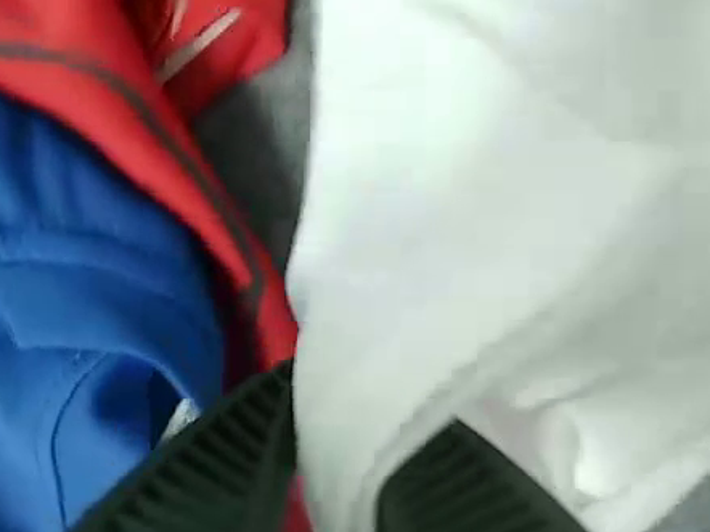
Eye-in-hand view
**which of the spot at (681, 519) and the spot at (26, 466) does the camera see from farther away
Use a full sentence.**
From the camera's viewpoint, the farther of the spot at (681, 519) and the spot at (26, 466) is the spot at (681, 519).

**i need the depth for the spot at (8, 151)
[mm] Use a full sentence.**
Along the camera's viewing axis, the spot at (8, 151) is 154 millimeters out.

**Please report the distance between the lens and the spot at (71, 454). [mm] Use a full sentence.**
The spot at (71, 454) is at a depth of 164 millimeters.

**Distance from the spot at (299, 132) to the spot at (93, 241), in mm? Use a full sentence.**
The vector from the spot at (93, 241) to the spot at (299, 132) has a length of 66 millimeters.

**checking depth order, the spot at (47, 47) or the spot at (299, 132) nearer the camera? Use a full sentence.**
Between the spot at (47, 47) and the spot at (299, 132), the lens is nearest to the spot at (47, 47).

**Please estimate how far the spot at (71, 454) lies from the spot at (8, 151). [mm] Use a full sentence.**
Measured point to point, the spot at (71, 454) and the spot at (8, 151) are 67 millimeters apart.

